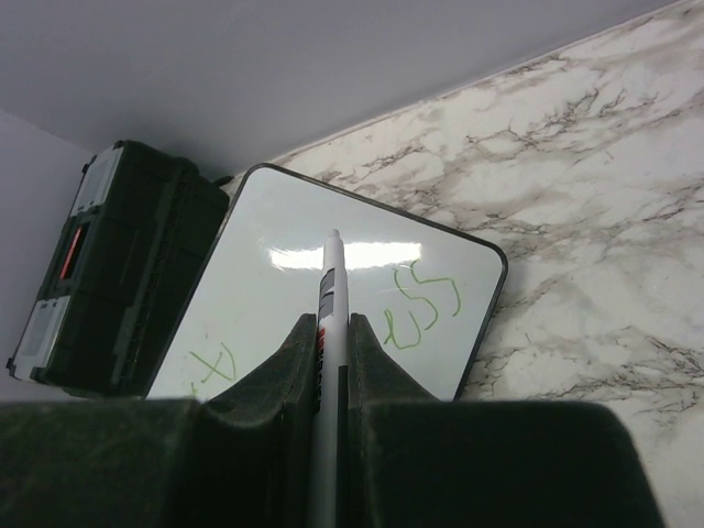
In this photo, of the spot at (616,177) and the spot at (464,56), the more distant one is the spot at (464,56).
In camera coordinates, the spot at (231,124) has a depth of 72.6 cm.
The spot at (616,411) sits 35.1 cm from the camera.
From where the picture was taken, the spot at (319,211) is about 46.7 cm away.
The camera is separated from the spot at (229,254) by 47.7 cm.
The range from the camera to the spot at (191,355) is 46.5 cm.
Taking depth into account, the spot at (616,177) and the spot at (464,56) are 24.7 cm apart.
